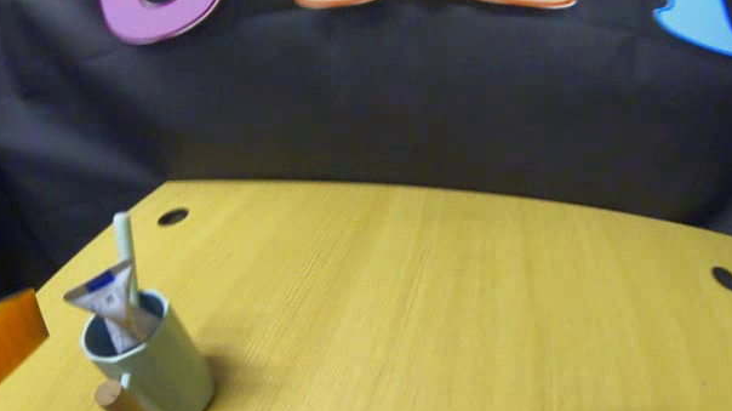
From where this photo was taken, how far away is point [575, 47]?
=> 0.417 m.
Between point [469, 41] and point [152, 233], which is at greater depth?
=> Point [152, 233].
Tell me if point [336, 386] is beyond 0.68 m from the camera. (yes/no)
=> No.
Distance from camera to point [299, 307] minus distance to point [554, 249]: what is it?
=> -0.067 m.
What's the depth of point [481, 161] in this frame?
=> 0.558 m.
